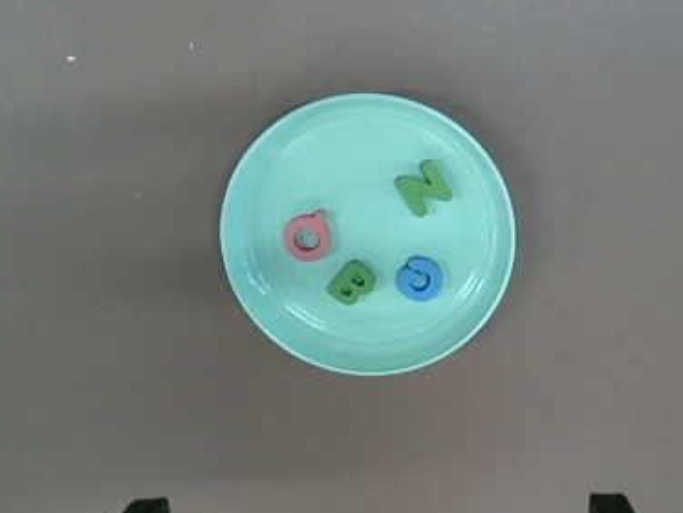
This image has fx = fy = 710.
### From this vantage point, how far off is the surface at [209, 11]? A rough figure will do.
47cm

### Work out how far the surface at [623, 361] is from the camera's viewpoint. A rough figure will do.
51cm

### How far is the surface at [570, 352] from me, looking through this camera? A rough figure will do.
51cm

### For this image, determine the depth of the surface at [449, 407]. A rough figure will do.
54cm

### Estimate depth: the surface at [356, 149]. A rough figure will do.
48cm

### From this vantage point, how far off is the surface at [138, 372]? A rough figure will do.
56cm

### How far away from the viewer does the surface at [460, 473] sit? A rough figure will do.
56cm

